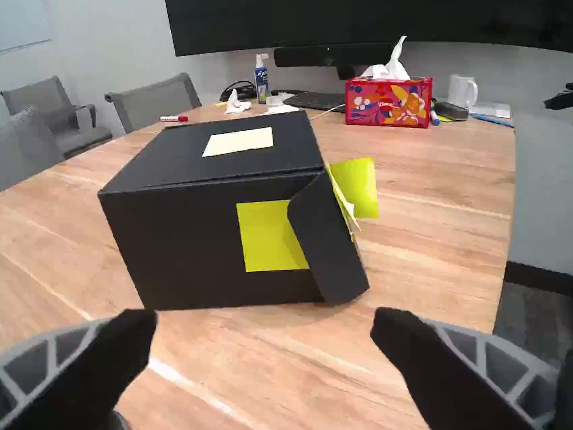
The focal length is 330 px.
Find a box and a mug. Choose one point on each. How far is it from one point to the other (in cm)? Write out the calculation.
Box: at (223, 213), depth ≈ 30.1 cm
Mug: at (463, 87), depth ≈ 96.6 cm
Offset across the image ≈ 78.7 cm
Depth offset = 96.6 - 30.1 = 66.5 cm
Total distance = sqrt(offset across the image^2 + depth offset^2) = sqrt(78.7^2 + 66.5^2) = 103.0 cm
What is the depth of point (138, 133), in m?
1.123
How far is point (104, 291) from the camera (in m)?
0.411
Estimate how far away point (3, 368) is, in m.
0.061
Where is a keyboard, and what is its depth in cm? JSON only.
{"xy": [307, 99], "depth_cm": 122.2}
